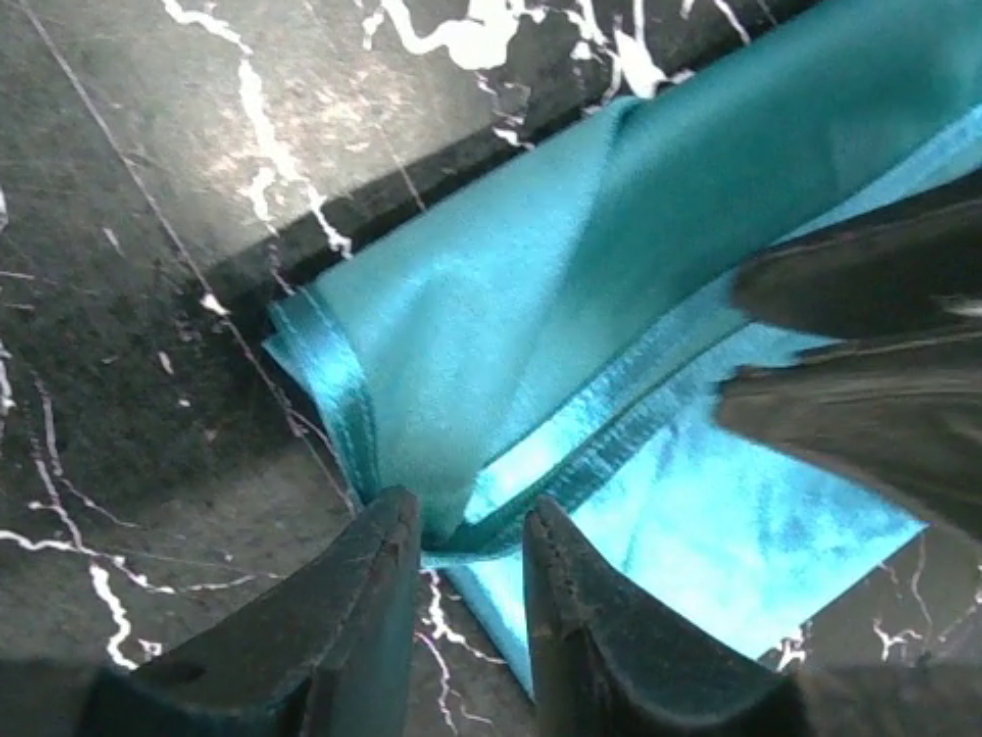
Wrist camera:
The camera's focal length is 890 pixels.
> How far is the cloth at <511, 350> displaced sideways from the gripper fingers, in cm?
Right 0.8 cm.
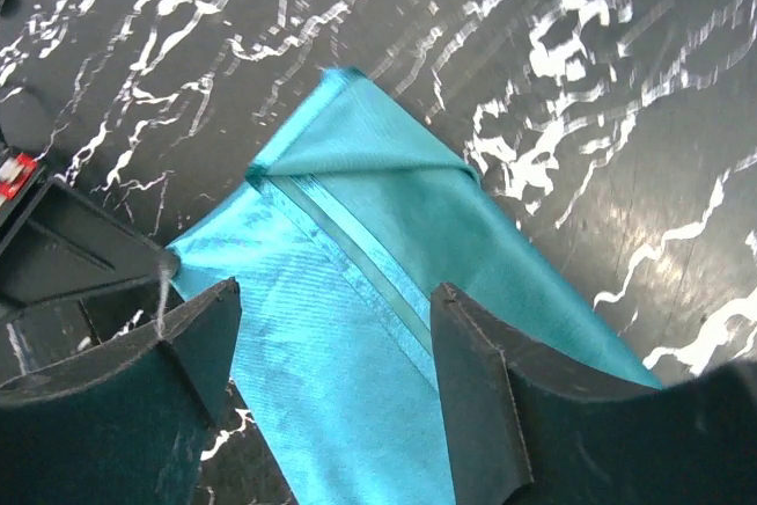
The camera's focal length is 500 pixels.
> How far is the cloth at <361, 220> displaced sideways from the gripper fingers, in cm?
Right 1.1 cm.
